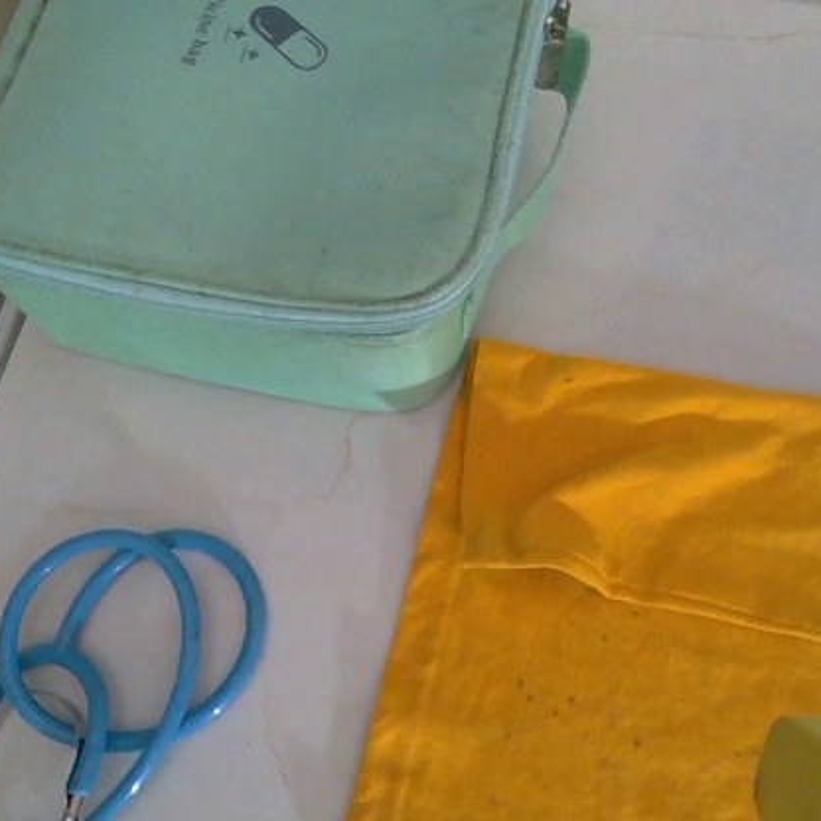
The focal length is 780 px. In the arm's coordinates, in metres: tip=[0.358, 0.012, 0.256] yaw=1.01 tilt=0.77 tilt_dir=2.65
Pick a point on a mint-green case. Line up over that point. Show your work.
Mint-green case: at (227, 192)
Where the gripper would land: (407, 737)
Error right in the picture ≈ -0.062 m
Error up in the picture ≈ 0.200 m
Picture right, in the arm's axes = (cos(yaw), sin(yaw)) = (cos(1.01), sin(1.01)) = (0.532, 0.847)
Picture up, in the arm's axes = (-sin(yaw), cos(yaw)) = (-0.847, 0.532)
Move = error right × picture right + error up × picture up = -0.062 × (0.532, 0.847) + 0.200 × (-0.847, 0.532) = (-0.202, 0.054) m
Goal = tip + move = (0.358, 0.012) + (-0.202, 0.054) = (0.156, 0.066) m
Length of the move = √((-0.202)² + 0.054²) = 0.209 m
Lined up before the move (within 0.02 m)? 0.209 ≥ 0.02, so no
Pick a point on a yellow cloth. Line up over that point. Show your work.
Yellow cloth: at (666, 563)
Where the gripper would land: (407, 737)
Error right in the picture ≈ 0.111 m
Error up in the picture ≈ 0.068 m
Picture right, in the arm's axes = (cos(yaw), sin(yaw)) = (cos(1.01), sin(1.01)) = (0.532, 0.847)
Picture up, in the arm's axes = (-sin(yaw), cos(yaw)) = (-0.847, 0.532)
Move = error right × picture right + error up × picture up = 0.111 × (0.532, 0.847) + 0.068 × (-0.847, 0.532) = (0.001, 0.130) m
Goal = tip + move = (0.358, 0.012) + (0.001, 0.130) = (0.359, 0.142) m
Length of the move = √(0.001² + 0.130²) = 0.130 m
Lined up before the move (within 0.02 m)? 0.130 ≥ 0.02, so no
